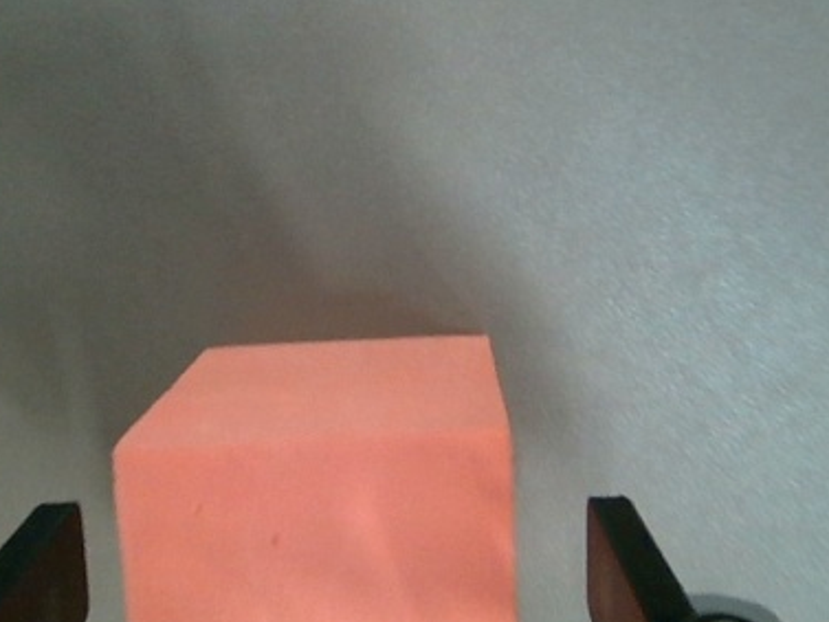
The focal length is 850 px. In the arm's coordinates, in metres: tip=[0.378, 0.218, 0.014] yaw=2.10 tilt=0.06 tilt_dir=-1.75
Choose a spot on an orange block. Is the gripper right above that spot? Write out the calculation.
Orange block: at (317, 517)
Where the gripper would land: (338, 511)
Error right in the image ≈ 0.001 m
Error up in the image ≈ 0.014 m
Image right, in the arm's axes = (cos(yaw), sin(yaw)) = (cos(2.10), sin(2.10)) = (-0.505, 0.863)
Image up, in the arm's axes = (-sin(yaw), cos(yaw)) = (-0.863, -0.505)
Move = error right × image right + error up × image up = 0.001 × (-0.505, 0.863) + 0.014 × (-0.863, -0.505) = (-0.013, -0.006) m
Target = tip + move = (0.378, 0.218) + (-0.013, -0.006) = (0.365, 0.212) m
Length of the move = √((-0.013)² + (-0.006)²) = 0.014 m
Lined up (within 0.02 m)? 0.014 < 0.02, so yes
